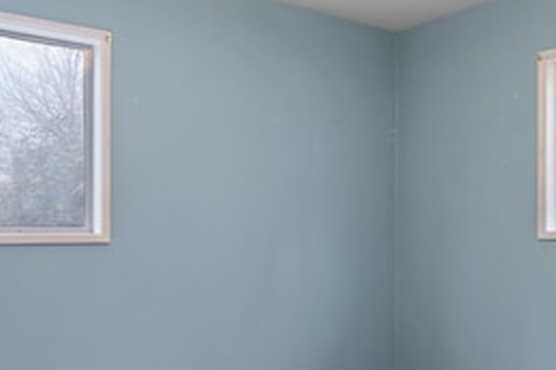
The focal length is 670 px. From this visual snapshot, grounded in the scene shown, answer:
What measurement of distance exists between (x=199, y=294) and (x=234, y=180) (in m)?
0.68

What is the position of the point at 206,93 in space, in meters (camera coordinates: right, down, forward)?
(-0.39, -0.50, 3.81)

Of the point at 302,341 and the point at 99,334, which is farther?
the point at 302,341

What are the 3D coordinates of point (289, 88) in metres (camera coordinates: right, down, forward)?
(0.08, -0.58, 4.18)

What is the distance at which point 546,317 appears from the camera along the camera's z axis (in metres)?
3.64

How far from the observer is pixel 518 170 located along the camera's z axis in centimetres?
385

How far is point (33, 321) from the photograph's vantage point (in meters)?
3.14

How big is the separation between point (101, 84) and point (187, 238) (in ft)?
2.98

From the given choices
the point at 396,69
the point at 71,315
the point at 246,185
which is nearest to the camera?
the point at 71,315

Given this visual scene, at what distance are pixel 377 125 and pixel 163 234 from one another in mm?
1767

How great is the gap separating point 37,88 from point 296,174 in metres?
1.55

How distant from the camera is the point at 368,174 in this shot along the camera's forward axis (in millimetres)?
4526

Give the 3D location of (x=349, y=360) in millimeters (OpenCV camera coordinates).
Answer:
(478, 1166, 4309)

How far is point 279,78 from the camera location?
13.6 feet

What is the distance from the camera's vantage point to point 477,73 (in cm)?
413

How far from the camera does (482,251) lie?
13.2ft

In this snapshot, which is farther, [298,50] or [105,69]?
[298,50]

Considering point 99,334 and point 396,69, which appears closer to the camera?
point 99,334

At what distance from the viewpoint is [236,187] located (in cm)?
389

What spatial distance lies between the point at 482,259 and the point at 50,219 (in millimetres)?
2484

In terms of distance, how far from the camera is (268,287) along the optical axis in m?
3.97

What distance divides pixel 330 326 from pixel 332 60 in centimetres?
172

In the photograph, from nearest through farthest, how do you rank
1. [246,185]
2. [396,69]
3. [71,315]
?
[71,315] → [246,185] → [396,69]
